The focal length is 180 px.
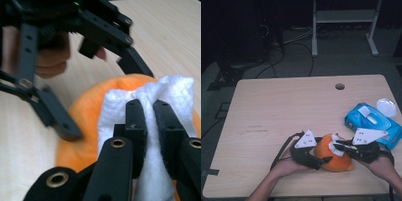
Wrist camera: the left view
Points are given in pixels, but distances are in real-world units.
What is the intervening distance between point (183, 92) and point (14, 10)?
13.3cm

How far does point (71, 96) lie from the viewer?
0.27m

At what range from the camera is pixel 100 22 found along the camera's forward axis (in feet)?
0.53

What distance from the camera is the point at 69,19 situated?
0.16m

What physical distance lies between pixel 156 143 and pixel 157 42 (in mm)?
347

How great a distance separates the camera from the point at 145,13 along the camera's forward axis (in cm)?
47.6

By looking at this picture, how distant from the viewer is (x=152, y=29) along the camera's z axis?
41.7 centimetres

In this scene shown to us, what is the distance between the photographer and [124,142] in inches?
2.65

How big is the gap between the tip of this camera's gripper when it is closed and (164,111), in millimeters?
25

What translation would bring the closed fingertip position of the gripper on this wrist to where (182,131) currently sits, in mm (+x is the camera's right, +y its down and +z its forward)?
(7, 6, -40)

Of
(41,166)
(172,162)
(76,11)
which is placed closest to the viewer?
(172,162)

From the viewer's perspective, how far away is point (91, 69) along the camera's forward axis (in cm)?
31.8

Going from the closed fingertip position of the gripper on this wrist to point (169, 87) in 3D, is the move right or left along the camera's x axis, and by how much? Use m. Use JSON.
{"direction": "right", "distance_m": 0.019}

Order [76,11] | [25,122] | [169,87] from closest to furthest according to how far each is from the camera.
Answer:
[169,87]
[76,11]
[25,122]

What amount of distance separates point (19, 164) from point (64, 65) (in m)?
0.12

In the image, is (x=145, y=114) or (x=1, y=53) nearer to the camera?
(x=145, y=114)

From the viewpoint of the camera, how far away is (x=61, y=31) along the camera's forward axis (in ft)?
0.54

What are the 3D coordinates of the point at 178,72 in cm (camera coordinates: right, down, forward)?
(14.1, -5.1, 31.0)

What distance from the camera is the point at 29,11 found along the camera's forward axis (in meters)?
0.14

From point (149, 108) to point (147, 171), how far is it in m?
0.03

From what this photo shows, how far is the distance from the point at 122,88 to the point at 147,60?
232mm

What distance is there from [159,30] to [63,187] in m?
0.43

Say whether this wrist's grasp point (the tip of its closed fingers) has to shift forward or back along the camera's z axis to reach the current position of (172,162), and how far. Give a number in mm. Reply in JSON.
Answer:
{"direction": "back", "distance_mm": 37}

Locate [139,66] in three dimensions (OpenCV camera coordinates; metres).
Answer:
(0.035, -0.030, 0.158)

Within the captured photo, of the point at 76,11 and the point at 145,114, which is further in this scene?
the point at 76,11

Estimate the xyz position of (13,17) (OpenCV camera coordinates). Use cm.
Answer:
(-6.3, -6.1, 14.2)

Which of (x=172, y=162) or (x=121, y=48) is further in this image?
(x=121, y=48)
